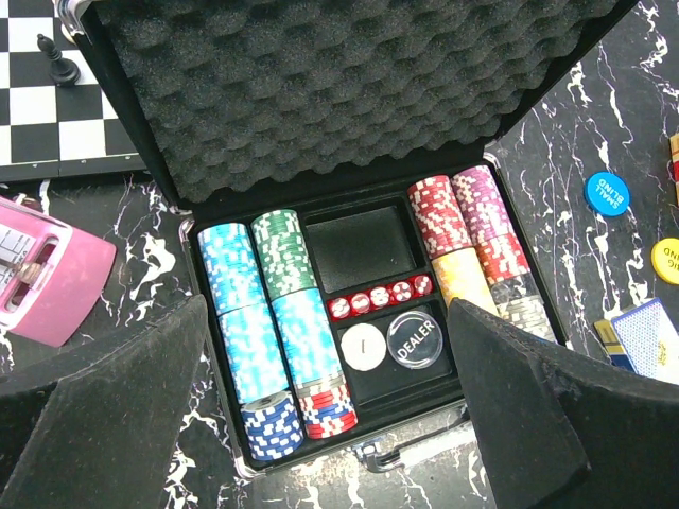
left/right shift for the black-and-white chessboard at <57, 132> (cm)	23 to the left
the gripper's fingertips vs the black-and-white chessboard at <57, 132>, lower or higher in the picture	lower
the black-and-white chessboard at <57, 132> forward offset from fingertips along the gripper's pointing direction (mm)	224
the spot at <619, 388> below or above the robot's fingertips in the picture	below
